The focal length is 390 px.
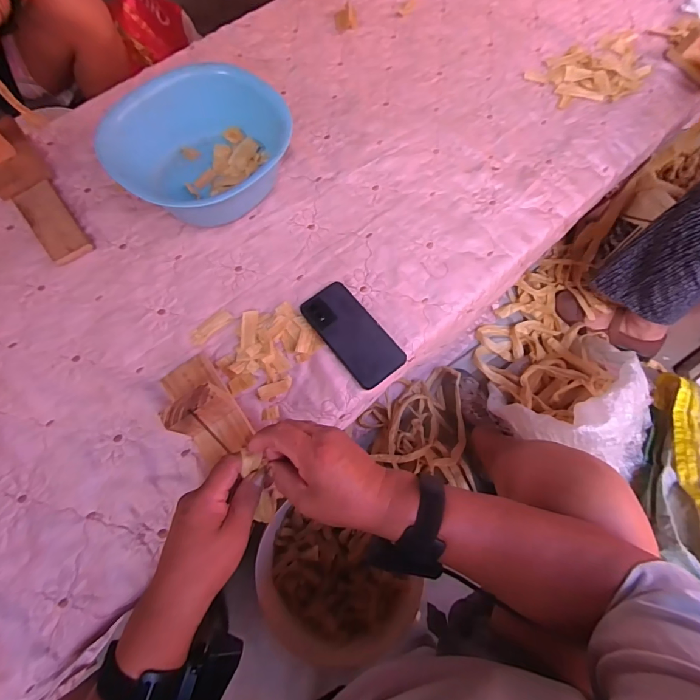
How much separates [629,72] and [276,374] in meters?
0.872

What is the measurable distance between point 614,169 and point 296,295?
1.955 feet

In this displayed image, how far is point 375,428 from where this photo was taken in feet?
2.937

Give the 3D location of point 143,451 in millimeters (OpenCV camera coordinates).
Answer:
(-281, 139, 528)

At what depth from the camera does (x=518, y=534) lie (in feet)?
1.065

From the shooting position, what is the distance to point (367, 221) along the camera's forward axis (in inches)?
25.46

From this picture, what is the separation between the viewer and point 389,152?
698 mm

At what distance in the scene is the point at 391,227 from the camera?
0.638 m

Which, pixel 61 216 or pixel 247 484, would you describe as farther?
pixel 61 216

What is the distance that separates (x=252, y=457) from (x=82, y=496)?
1.007 feet

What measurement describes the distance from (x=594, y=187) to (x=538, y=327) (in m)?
0.379

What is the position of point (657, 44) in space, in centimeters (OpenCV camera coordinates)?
(61.1, -60.9, 77.1)

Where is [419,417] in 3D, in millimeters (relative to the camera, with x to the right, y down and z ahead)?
(159, 155, 885)

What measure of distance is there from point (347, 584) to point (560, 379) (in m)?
0.601

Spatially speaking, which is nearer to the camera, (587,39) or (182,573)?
(182,573)

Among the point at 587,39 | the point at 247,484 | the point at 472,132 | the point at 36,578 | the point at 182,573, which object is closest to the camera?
the point at 182,573

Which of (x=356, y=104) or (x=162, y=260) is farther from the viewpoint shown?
(x=356, y=104)

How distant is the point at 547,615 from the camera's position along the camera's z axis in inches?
12.07

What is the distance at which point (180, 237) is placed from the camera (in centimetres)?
63.9

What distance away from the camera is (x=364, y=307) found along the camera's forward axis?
23.21 inches

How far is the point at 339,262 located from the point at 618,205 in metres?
0.699

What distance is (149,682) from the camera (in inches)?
11.67

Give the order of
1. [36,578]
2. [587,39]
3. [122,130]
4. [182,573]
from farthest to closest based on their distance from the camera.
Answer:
1. [587,39]
2. [122,130]
3. [36,578]
4. [182,573]
